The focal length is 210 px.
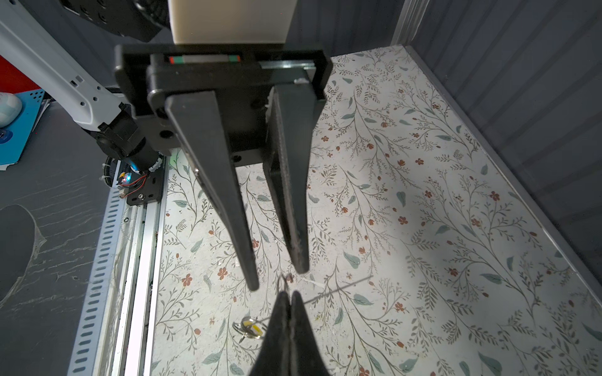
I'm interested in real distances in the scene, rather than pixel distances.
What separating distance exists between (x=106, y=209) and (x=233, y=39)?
52.0 cm

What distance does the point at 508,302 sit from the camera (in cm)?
33.8

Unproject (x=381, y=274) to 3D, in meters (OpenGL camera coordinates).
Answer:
(0.159, -0.150, -0.367)

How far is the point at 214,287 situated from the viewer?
0.372 m

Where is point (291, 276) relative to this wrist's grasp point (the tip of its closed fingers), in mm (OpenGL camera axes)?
(3, -105, -279)

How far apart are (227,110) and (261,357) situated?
0.311 ft

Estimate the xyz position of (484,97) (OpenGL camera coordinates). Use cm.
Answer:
(45.7, 18.7, -49.4)

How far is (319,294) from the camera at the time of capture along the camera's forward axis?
14.11 inches

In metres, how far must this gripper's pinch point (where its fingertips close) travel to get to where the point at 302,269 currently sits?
0.015

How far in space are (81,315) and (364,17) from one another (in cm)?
93.1

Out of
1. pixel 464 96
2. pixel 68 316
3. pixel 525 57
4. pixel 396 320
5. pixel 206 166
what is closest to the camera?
pixel 206 166

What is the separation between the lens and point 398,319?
0.336 meters

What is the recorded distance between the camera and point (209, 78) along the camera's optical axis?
91 millimetres

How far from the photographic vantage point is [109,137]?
0.372m

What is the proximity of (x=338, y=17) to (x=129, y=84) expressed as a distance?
700 millimetres

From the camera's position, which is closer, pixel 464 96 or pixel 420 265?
pixel 420 265

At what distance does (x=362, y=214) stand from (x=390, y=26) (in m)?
0.608

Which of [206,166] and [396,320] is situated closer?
[206,166]

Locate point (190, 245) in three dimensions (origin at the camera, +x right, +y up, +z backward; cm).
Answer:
(-19.2, -11.3, -40.8)

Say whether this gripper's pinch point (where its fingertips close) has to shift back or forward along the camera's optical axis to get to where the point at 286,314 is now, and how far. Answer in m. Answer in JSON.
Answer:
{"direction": "back", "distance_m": 0.017}

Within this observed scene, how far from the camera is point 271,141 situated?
0.121 meters

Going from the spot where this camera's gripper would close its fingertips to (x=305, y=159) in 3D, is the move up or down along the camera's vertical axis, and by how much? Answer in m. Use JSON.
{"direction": "up", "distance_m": 0.060}

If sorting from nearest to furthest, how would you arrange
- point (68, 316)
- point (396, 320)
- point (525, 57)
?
point (396, 320), point (68, 316), point (525, 57)

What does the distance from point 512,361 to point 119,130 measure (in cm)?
71.6

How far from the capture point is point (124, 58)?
9.0 centimetres

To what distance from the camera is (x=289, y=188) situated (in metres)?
0.095

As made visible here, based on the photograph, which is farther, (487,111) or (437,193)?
(487,111)
